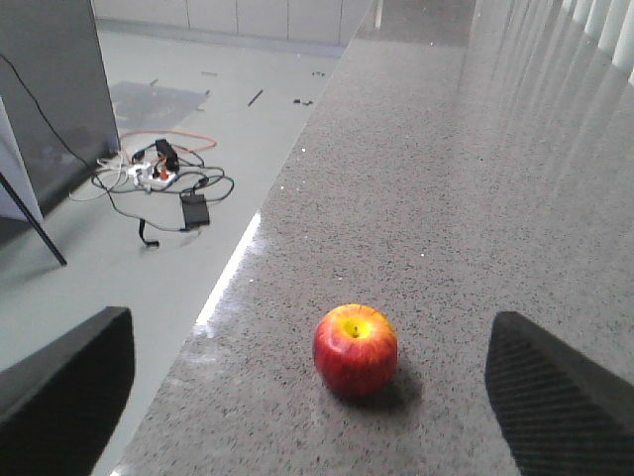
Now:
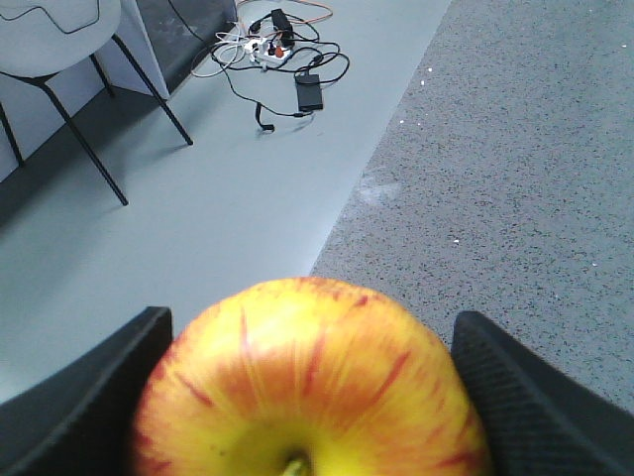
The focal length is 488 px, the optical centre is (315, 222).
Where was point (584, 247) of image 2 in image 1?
[451, 275]
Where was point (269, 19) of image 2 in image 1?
[154, 148]
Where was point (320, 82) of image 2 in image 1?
[206, 201]
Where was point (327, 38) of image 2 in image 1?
[211, 164]
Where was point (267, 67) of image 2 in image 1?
[152, 189]
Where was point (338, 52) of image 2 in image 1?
[223, 175]
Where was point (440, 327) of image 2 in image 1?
hidden
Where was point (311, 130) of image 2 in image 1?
[198, 244]
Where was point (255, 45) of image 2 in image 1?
[138, 170]
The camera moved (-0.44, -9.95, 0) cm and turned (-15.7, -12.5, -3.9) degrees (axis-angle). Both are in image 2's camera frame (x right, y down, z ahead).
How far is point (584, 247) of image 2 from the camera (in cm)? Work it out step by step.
In image 1: (451, 275)
Lens distortion: small
Without the rotation = (451, 275) rotated by (15.7, 12.5, 3.9) degrees = (577, 153)
Shift in y = 153 - 247 = -94 px
Pixels from centre = 153 - 222 = -69 px
Depth = (focal length * move down - pixels from centre * move ahead) / shift = (488 * (-9.95) - (-69) * 0) / (-94) = (-4855.6 - 0) / (-94) = -4855.6 / (-94) = 51.7 cm
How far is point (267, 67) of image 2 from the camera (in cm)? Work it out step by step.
In image 1: (152, 189)
Lens distortion: small
Without the rotation = (152, 189) rotated by (15.7, 12.5, 3.9) degrees = (266, 45)
Shift in y = 45 - 67 = -22 px
Pixels from centre = 45 - 222 = -177 px
Depth = (focal length * move down - pixels from centre * move ahead) / shift = (488 * (-9.95) - (-177) * 0) / (-22) = (-4855.6 - 0) / (-22) = -4855.6 / (-22) = 220.7 cm
